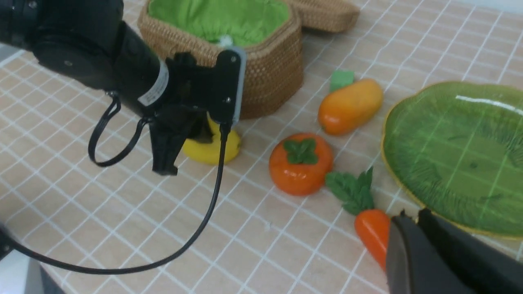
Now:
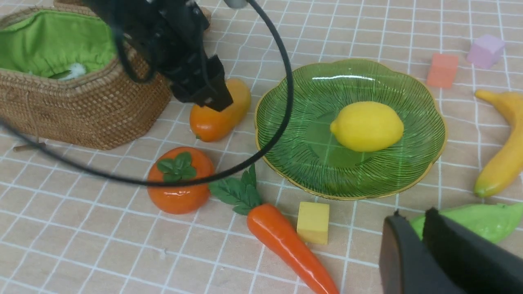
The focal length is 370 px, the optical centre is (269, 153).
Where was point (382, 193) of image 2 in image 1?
[505, 234]
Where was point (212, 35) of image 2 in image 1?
[353, 32]
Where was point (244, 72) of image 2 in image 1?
[379, 75]
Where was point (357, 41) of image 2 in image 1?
[510, 69]
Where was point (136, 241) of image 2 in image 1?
[246, 208]
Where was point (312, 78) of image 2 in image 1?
[453, 96]
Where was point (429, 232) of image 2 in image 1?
on the gripper
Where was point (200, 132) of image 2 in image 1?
[327, 123]
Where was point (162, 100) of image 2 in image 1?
[295, 85]
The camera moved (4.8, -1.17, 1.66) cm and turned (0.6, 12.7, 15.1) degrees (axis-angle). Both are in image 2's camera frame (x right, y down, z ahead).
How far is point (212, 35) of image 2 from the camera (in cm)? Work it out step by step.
In image 1: (353, 32)
Lens distortion: small
Without the rotation = (353, 32) rotated by (-0.6, -12.7, -15.1) degrees = (237, 31)
Parallax in x = 237 - 212 = 25 px
Pixels from centre = 237 - 269 = -32 px
Depth = (focal length * move right - pixels from centre * move ahead) / parallax = (370 * 4.8 - (-32) * 1.66) / 25 = (1776 - (-53.12)) / 25 = 1829.12 / 25 = 73.2 cm
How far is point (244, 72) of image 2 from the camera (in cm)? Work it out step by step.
In image 1: (379, 75)
Lens distortion: small
Without the rotation = (379, 75) rotated by (-0.6, -12.7, -15.1) degrees = (272, 67)
Parallax in x = 272 - 244 = 28 px
Pixels from centre = 272 - 269 = 3 px
Depth = (focal length * move right - pixels from centre * move ahead) / parallax = (370 * 4.8 - 3 * 1.66) / 28 = (1776 - 4.98) / 28 = 1771.02 / 28 = 63.3 cm
